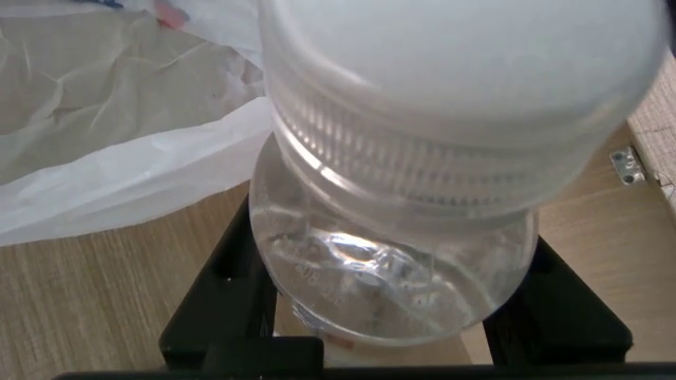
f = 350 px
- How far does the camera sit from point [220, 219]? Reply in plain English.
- Point [220, 219] sits 9.0 inches from the camera.
